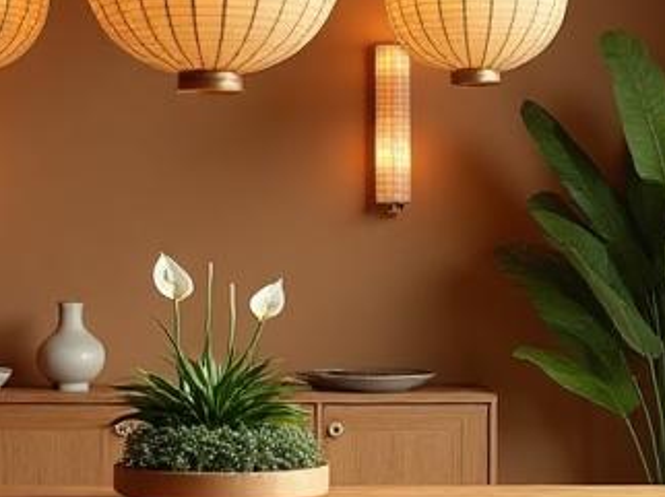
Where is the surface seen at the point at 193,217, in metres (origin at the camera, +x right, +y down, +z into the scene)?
(-0.49, -0.11, 6.66)

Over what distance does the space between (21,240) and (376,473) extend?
1.50 meters

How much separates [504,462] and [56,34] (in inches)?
85.7

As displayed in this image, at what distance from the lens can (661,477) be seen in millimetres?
6285

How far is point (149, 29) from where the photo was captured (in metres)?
3.45

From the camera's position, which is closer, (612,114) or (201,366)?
(201,366)

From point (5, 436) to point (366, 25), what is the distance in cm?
191

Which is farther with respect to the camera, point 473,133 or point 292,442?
point 473,133

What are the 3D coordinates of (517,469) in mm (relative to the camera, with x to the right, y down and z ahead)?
(648, 776, 6695)

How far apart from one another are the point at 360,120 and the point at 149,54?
3203 mm

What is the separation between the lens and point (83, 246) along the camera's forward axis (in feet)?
21.8

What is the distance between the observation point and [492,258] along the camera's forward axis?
22.0 feet

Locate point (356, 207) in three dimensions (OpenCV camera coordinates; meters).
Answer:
(0.08, -0.14, 6.70)

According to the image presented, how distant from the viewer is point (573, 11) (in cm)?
671

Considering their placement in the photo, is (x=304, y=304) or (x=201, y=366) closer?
(x=201, y=366)

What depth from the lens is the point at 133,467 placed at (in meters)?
4.18

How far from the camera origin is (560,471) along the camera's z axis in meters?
6.71

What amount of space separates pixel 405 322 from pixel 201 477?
2.71 meters

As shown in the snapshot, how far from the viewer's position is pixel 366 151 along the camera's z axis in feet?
22.0

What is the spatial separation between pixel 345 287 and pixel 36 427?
1.22 m

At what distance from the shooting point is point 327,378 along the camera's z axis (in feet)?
20.8
